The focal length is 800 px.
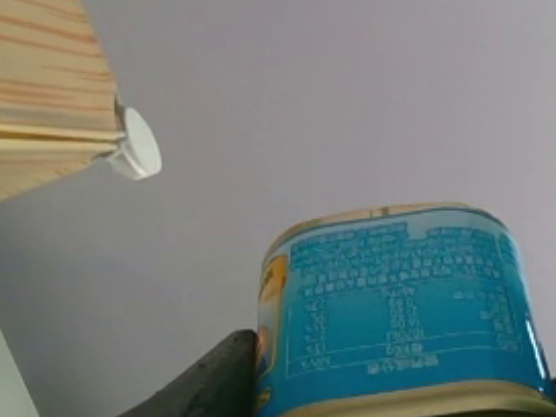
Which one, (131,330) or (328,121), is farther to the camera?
(131,330)

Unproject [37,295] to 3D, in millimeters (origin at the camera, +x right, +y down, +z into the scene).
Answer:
(-245, 91, 877)

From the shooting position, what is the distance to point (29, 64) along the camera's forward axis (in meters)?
0.35

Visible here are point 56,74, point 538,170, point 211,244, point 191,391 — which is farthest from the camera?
point 211,244

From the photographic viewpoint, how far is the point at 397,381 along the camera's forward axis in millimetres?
113

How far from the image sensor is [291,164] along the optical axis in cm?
81.9

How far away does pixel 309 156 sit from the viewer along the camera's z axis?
2.674 ft

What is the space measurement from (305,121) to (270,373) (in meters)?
0.70

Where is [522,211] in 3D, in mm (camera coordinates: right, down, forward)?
(248, 2, 787)

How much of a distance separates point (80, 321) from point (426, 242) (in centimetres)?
78.2

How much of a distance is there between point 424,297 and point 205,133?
2.347 ft

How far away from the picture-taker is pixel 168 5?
2.690ft

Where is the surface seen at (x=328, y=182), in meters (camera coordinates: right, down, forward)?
(0.052, -0.026, 0.815)

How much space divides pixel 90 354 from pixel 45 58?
56.2cm

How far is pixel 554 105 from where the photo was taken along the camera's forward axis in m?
0.77

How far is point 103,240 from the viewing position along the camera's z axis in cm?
85.9

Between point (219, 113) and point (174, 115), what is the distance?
4.5 centimetres

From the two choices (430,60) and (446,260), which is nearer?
(446,260)

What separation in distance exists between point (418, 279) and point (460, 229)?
0.045 feet

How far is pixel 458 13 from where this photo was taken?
0.78 m

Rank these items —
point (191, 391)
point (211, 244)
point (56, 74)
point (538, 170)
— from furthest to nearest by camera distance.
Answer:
point (211, 244)
point (538, 170)
point (56, 74)
point (191, 391)

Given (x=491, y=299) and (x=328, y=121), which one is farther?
(x=328, y=121)

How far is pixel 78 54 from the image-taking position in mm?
401
